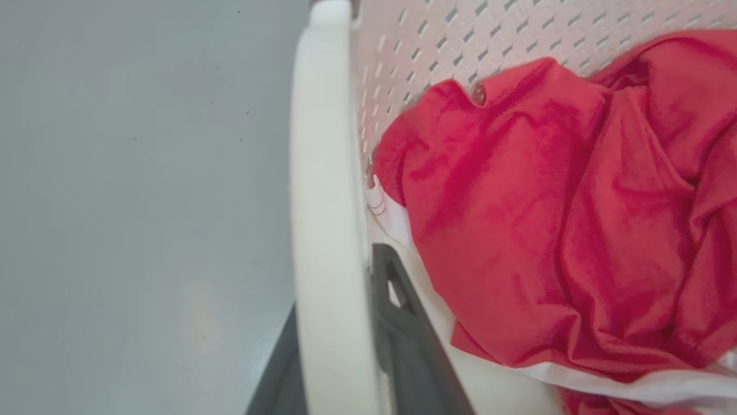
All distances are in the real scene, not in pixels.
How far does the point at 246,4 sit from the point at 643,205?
245 millimetres

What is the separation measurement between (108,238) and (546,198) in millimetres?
237

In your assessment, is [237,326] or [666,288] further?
[237,326]

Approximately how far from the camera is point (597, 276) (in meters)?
0.184

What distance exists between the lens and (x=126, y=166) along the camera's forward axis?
0.225 metres

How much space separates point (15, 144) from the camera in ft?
0.728

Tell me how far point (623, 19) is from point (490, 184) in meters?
0.094

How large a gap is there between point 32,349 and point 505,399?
256mm

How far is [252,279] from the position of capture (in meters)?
0.225

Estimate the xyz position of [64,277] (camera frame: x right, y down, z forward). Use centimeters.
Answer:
(-17.0, 3.9, 21.6)

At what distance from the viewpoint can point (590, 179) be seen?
18.7 centimetres

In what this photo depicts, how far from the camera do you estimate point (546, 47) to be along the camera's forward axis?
0.624 ft

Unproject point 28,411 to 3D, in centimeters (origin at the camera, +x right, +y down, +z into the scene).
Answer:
(-18.5, 11.1, 20.8)

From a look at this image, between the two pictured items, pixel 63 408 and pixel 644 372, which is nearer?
pixel 644 372

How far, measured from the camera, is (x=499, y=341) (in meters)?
0.192

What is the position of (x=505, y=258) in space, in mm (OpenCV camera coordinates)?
(66, 25, 194)

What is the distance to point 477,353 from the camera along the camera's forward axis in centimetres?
20.3

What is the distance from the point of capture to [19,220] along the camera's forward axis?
0.217 metres

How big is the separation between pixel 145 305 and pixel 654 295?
0.252 m

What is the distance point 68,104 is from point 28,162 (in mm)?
40
